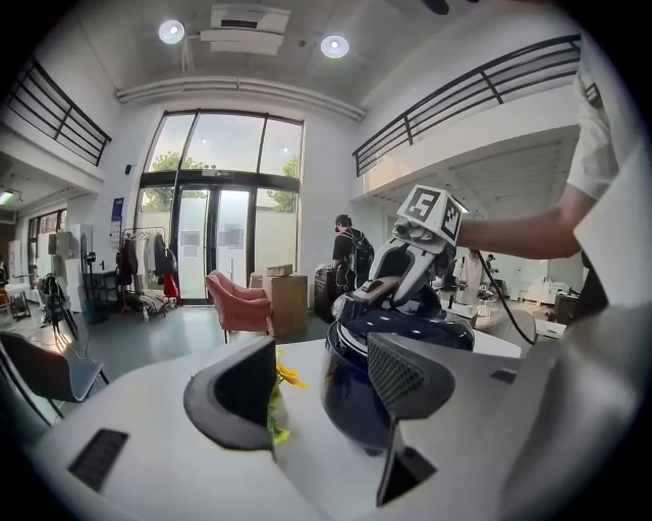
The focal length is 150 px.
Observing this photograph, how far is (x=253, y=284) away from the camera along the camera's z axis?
2622 mm

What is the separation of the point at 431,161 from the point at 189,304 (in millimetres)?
5051

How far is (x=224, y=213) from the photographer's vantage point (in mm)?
2755

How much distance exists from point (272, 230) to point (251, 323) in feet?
7.00

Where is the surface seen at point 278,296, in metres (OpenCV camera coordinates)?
(-0.575, 0.456, 1.920)

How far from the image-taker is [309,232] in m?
3.27

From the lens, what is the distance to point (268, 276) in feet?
6.62

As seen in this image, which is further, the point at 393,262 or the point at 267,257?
the point at 267,257

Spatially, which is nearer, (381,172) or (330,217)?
(381,172)

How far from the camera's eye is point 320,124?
10.383 feet

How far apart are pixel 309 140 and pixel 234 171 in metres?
1.85

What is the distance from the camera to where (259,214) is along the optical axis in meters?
3.04

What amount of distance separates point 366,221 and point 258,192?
2.67 m

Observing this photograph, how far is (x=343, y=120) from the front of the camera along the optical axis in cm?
337.5

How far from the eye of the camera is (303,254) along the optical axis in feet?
10.69

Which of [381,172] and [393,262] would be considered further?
[381,172]

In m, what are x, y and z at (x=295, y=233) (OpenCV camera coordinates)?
(-0.607, -0.627, 3.373)

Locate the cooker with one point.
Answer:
(350, 383)
